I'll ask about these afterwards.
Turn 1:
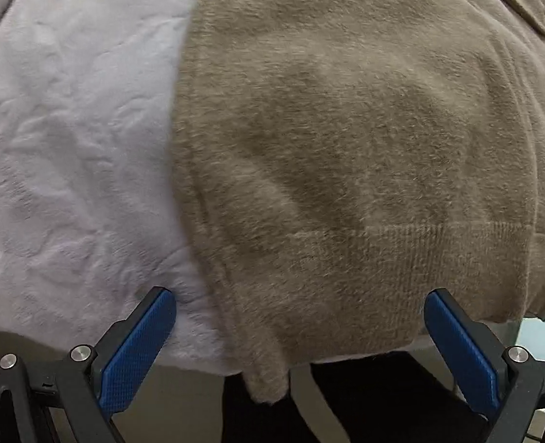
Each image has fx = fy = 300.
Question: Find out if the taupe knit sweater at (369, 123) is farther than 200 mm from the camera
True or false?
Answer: false

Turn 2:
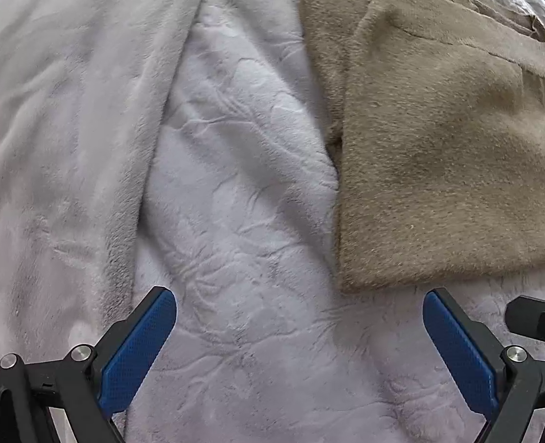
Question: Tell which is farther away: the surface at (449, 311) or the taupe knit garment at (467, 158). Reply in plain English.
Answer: the taupe knit garment at (467, 158)

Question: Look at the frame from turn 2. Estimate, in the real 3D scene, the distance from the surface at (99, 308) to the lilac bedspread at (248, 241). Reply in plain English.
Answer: Close to 108 mm.

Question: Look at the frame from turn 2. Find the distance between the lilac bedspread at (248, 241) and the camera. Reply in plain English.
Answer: 187 mm, roughly.

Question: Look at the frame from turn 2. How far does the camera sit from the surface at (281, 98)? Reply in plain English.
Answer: Maybe 201 mm.

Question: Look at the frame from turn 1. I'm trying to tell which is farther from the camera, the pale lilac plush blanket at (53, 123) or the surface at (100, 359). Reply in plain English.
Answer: Probably the pale lilac plush blanket at (53, 123).

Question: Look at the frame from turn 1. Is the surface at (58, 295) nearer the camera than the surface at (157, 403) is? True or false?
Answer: true

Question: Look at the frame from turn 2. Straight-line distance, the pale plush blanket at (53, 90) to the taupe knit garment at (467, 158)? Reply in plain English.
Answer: Around 324 mm.

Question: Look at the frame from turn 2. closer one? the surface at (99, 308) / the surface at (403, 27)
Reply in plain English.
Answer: The surface at (99, 308), it seems.

